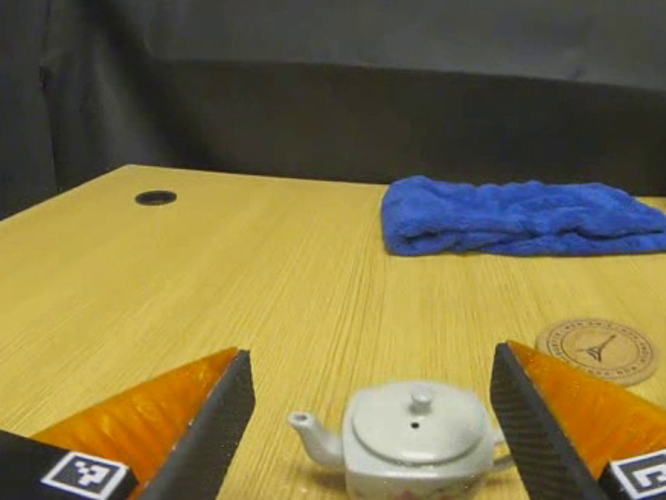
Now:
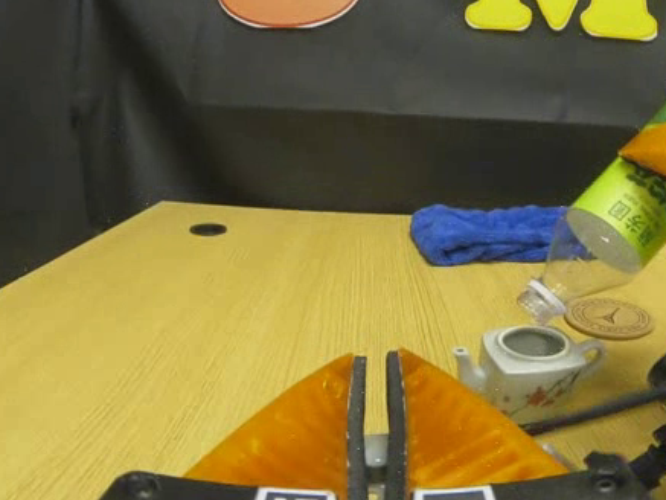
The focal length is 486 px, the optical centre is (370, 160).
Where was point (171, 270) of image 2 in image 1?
[98, 241]
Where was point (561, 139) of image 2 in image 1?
[578, 102]
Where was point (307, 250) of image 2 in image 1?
[251, 226]
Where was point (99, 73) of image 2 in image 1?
[70, 33]
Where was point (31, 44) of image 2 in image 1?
out of view
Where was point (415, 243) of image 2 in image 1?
[380, 221]
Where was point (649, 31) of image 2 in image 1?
out of view
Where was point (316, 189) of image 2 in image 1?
[289, 155]
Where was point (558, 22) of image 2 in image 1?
out of view
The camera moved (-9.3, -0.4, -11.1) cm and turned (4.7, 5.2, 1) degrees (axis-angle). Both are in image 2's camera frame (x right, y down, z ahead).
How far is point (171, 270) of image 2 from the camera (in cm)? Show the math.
Same point in image 1: (98, 241)
Lens distortion: too large to triangulate
Estimated depth ≈ 49.5 cm
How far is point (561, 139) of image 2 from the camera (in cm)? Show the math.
Same point in image 1: (578, 102)
Lens distortion: too large to triangulate
Estimated depth ≈ 74.6 cm
